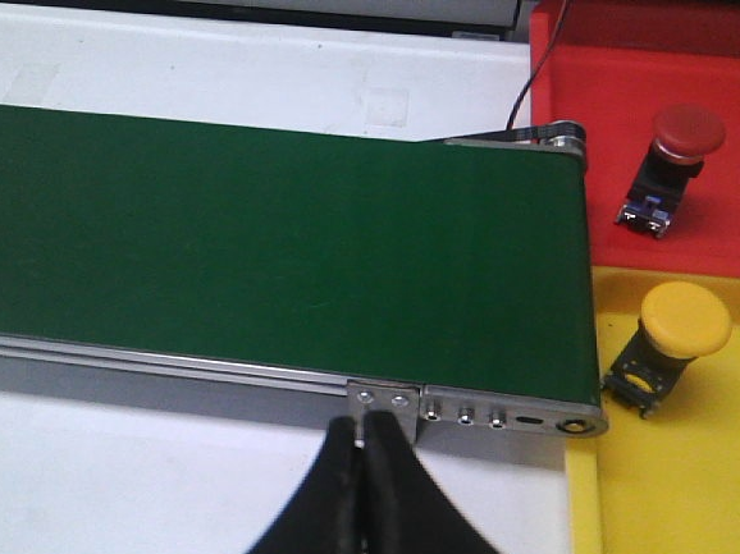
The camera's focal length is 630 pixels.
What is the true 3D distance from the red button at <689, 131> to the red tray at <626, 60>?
Around 17.8 cm.
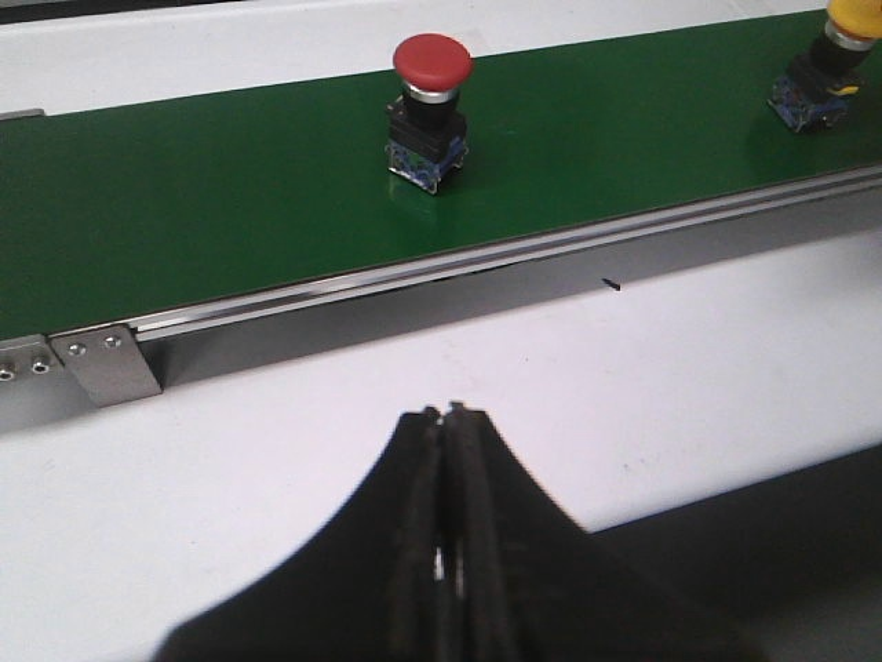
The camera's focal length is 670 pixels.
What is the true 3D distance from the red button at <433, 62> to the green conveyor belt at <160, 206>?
Around 16.0 cm.
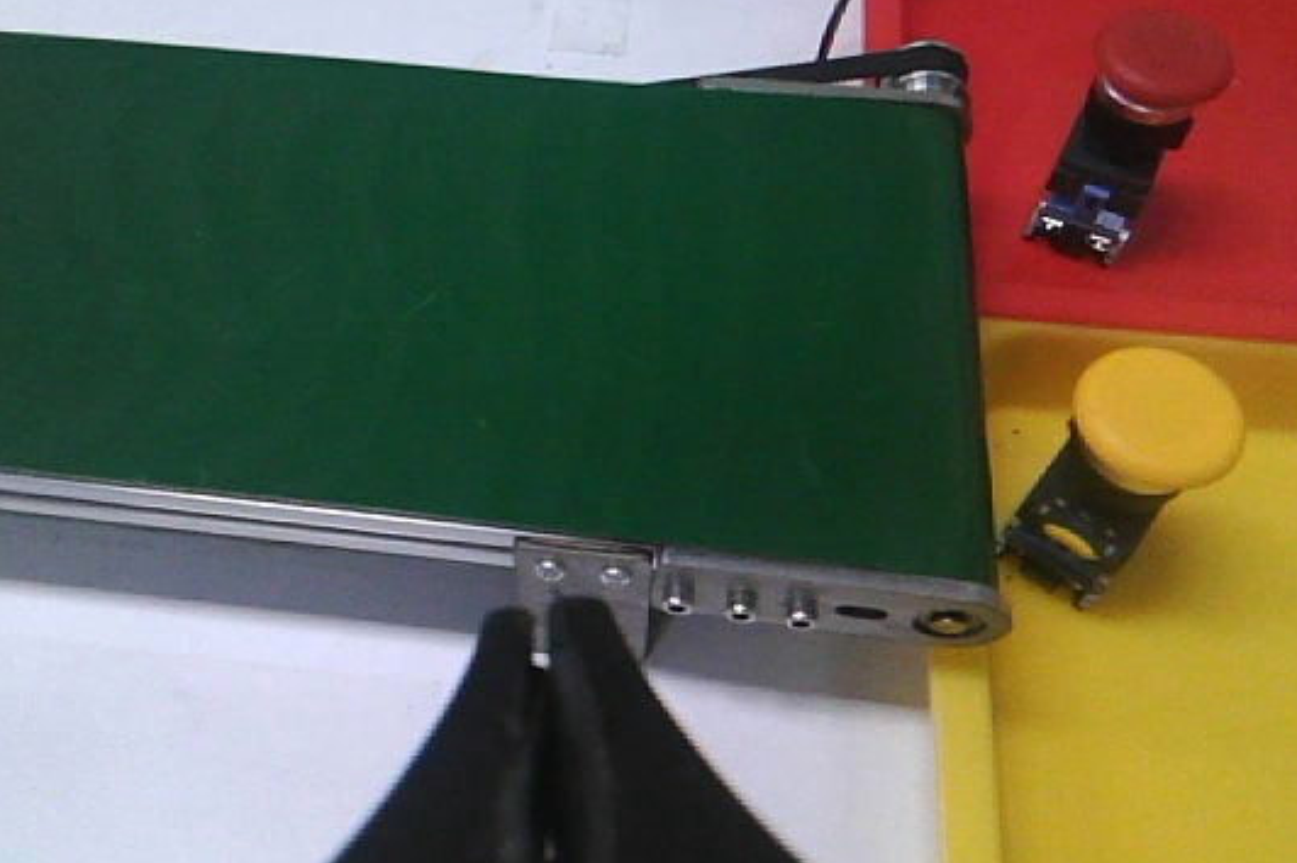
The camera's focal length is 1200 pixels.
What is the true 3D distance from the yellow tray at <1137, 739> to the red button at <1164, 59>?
Around 19.0 cm.
